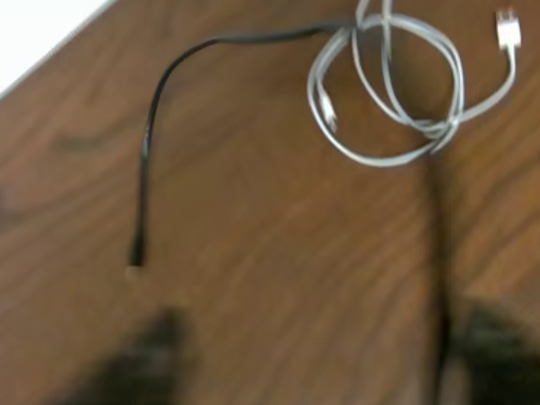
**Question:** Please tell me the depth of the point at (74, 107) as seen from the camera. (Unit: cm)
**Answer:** 37.3

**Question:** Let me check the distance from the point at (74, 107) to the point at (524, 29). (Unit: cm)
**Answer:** 33.0

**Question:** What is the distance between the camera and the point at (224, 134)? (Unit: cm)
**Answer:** 33.6

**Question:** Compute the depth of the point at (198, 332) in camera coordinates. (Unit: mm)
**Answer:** 318

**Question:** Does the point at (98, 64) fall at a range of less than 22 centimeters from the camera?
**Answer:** no

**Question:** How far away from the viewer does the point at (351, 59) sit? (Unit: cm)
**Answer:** 32.0

